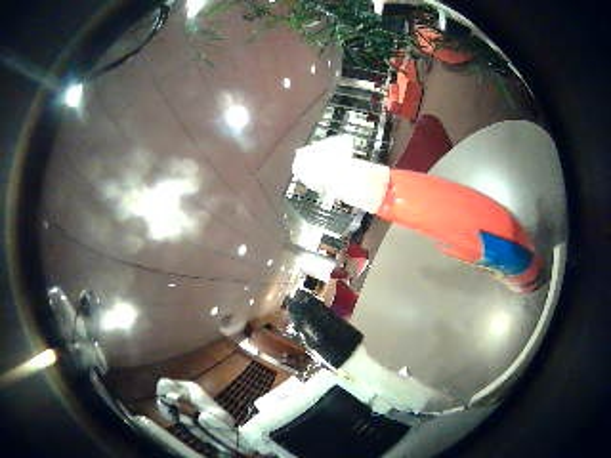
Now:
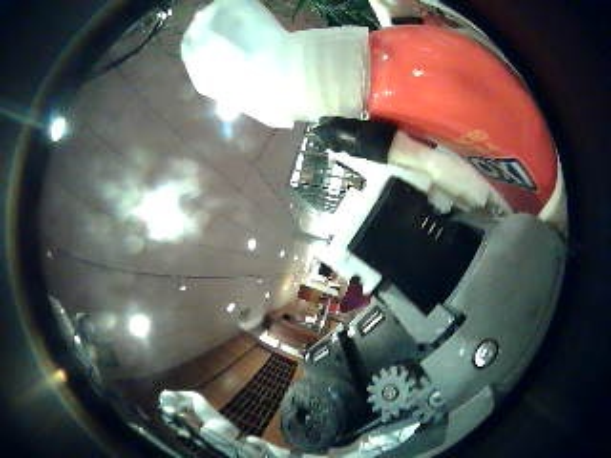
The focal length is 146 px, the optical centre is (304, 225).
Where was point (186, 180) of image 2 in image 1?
[187, 180]
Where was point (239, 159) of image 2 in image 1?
[241, 166]
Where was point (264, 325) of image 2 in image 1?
[245, 332]
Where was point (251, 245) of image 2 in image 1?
[241, 251]
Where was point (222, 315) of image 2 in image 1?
[206, 318]
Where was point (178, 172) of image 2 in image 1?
[179, 173]
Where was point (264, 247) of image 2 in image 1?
[253, 254]
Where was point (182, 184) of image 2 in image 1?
[183, 184]
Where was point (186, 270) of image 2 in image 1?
[177, 267]
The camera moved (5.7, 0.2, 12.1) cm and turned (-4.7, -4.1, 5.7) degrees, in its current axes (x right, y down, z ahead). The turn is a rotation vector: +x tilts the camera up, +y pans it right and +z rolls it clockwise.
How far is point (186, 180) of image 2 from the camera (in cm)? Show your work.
In image 1: (187, 180)
Lens distortion: too large to triangulate
Depth by eye ≈ 167.6 cm
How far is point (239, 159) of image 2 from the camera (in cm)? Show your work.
In image 1: (241, 166)
Lens distortion: too large to triangulate
Depth by eye ≈ 249.4 cm
